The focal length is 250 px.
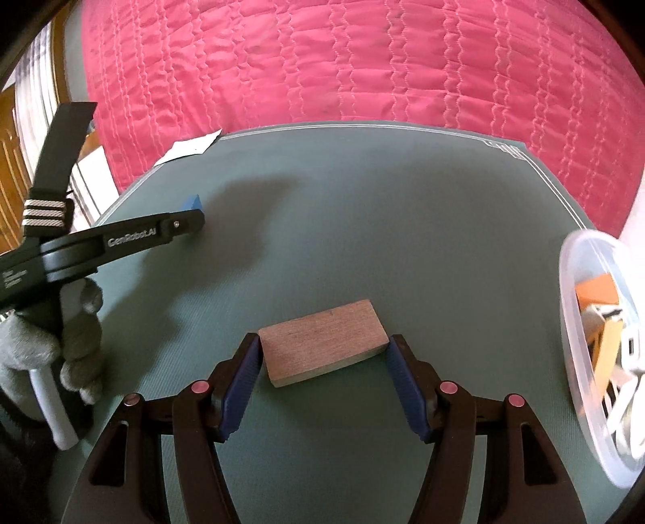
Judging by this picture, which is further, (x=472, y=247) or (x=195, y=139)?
(x=195, y=139)

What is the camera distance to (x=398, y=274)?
162 millimetres

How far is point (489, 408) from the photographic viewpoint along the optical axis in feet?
0.206

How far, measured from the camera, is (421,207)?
0.209 metres

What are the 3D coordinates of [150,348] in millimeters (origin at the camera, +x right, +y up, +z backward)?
(-124, -53, -141)

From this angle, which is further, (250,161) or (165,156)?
(165,156)

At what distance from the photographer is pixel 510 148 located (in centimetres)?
31.0

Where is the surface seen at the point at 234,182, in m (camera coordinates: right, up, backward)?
(-0.111, 0.112, -0.280)

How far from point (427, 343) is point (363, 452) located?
68mm

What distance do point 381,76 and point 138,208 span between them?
46.1 cm

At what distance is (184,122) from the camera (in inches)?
17.77

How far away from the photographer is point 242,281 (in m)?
0.172

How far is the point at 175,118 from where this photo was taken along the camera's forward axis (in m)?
0.444

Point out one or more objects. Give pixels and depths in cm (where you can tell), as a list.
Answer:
- flat wooden block (323, 343): 11.5 cm
- blue block (192, 202): 19.4 cm
- clear plastic container (581, 290)

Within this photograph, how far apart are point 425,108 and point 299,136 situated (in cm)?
23.9

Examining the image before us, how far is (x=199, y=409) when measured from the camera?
62 millimetres

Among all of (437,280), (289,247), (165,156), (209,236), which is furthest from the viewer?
(165,156)
